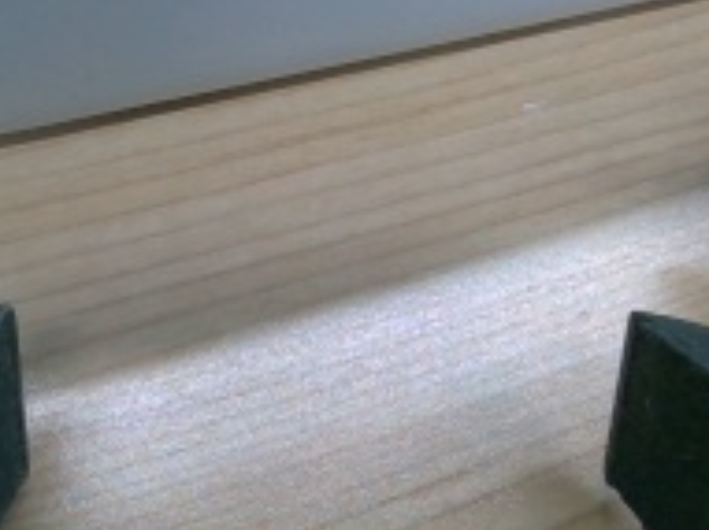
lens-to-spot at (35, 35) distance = 11 centimetres
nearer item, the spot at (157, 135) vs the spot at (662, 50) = the spot at (157, 135)
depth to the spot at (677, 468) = 9 centimetres
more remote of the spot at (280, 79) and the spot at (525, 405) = the spot at (280, 79)
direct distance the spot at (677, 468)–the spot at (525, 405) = 3 centimetres
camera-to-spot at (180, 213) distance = 12 centimetres
